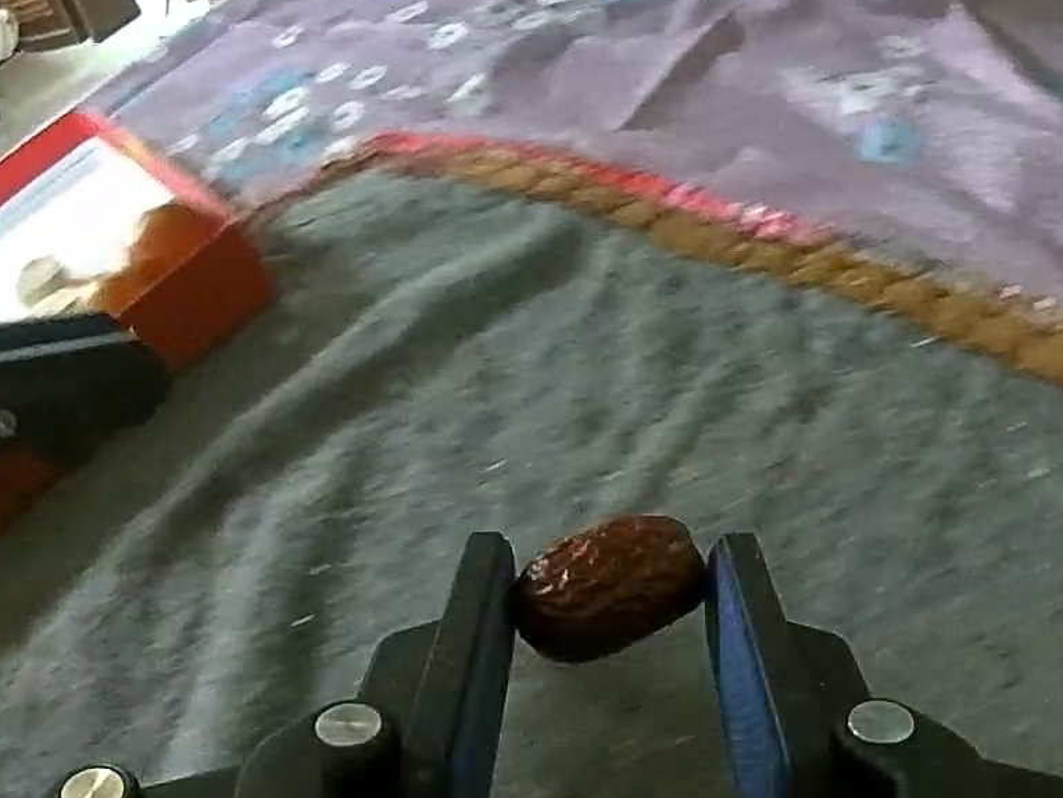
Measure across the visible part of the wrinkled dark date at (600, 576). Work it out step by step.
Actual span ≈ 1.7 cm
Opposite edges: (578, 532), (633, 641)
Span in pixels = √((633 − 578)² + (641 − 532)²) = 122 px
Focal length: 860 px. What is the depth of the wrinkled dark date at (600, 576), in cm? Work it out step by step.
Depth = focal length × actual span / span in pixels = 860 × 1.7 / 122 = 12.0 cm
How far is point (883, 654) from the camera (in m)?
0.15
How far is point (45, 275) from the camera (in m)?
0.29
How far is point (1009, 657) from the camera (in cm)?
14.6
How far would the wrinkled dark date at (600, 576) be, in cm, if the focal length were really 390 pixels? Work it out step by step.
Depth = focal length × actual span / span in pixels = 390 × 1.7 / 122 = 5.4 cm
